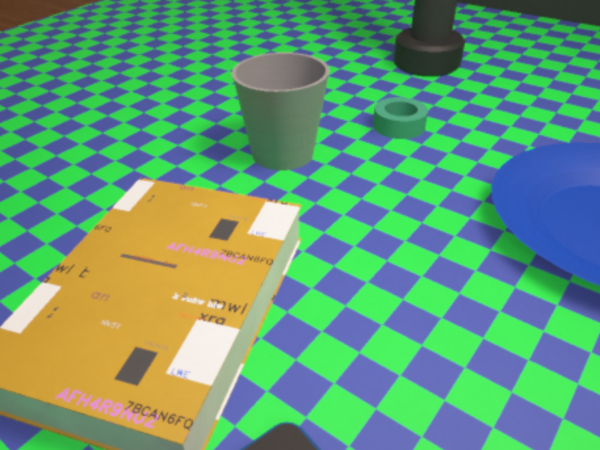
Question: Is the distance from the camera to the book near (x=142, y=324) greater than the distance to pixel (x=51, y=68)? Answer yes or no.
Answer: No.

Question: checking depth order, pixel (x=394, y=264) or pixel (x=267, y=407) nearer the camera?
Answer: pixel (x=267, y=407)

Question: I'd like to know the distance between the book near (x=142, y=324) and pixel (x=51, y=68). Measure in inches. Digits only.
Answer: 20.0

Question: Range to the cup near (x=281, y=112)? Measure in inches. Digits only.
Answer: 16.8

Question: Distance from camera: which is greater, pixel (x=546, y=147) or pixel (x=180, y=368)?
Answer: pixel (x=546, y=147)

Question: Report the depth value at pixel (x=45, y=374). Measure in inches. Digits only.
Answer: 10.3

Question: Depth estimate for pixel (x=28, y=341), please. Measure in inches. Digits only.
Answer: 11.0

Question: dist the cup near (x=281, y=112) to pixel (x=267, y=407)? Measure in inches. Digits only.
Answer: 9.4

